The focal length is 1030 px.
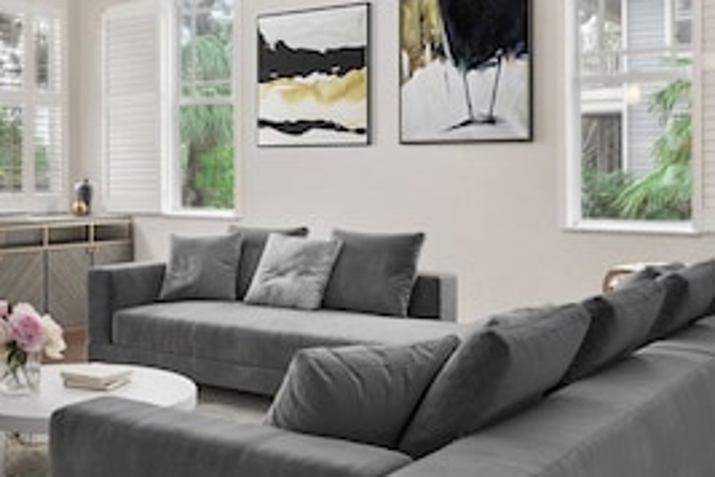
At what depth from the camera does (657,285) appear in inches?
124

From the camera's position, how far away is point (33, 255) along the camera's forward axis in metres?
6.99

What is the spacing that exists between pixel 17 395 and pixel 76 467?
1509 mm

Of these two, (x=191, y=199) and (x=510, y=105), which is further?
(x=191, y=199)

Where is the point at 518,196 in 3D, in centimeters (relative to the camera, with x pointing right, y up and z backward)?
(91, 25, -618)

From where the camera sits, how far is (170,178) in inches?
304

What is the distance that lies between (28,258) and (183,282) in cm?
171

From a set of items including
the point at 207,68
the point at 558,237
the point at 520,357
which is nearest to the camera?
the point at 520,357

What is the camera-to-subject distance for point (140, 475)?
217 centimetres

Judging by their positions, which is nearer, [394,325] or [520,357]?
[520,357]

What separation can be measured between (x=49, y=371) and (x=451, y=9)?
3401 mm

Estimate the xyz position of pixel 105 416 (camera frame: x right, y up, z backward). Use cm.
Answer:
(-56, -40, -225)

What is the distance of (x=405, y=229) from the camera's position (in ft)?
21.6

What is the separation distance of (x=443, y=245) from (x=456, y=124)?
0.74 metres

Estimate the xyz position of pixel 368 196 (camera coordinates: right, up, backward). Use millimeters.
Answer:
(55, 272, -6737)

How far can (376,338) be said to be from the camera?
487 cm

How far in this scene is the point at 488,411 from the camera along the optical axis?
2215 mm

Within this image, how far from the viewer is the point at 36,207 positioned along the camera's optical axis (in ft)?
25.2

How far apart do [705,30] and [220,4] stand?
340cm

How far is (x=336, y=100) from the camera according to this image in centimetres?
680

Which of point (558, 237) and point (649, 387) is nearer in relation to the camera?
point (649, 387)

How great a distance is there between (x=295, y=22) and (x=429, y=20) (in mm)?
1011

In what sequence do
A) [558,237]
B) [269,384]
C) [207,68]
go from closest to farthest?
[269,384] → [558,237] → [207,68]
